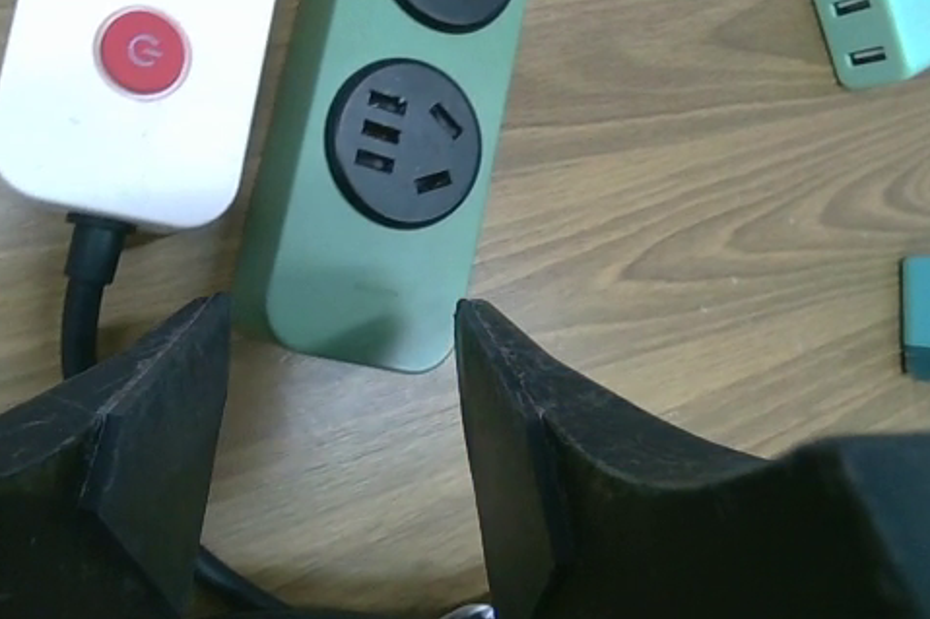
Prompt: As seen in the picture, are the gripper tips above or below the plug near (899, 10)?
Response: below

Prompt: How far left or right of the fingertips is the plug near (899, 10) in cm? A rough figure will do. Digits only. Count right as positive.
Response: +17

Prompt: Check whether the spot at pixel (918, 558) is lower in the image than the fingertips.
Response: yes

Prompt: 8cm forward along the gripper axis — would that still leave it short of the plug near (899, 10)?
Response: yes

